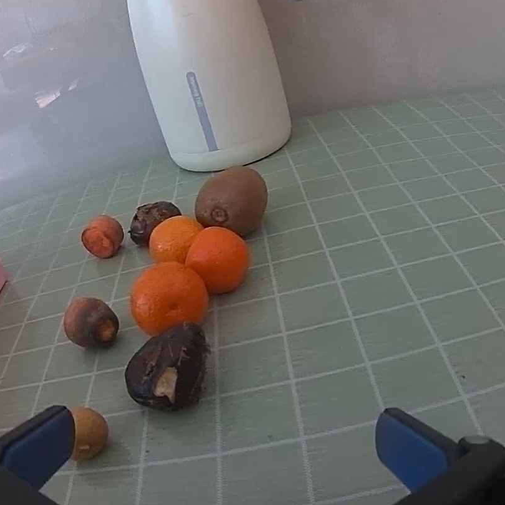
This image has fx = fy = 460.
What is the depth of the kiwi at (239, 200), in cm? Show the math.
Actual span: about 4.4 cm
Edge pixels: (199, 190), (265, 207)
Apparent span = sqrt((265 - 199)^2 + (207 - 190)^2) = 68 px
Distance from the camera = focal length * actual span / apparent span = 460 * 4.4 / 68 = 29.8 cm
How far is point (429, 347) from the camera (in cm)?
19.9
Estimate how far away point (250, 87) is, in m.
0.367
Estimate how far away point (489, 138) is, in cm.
34.0
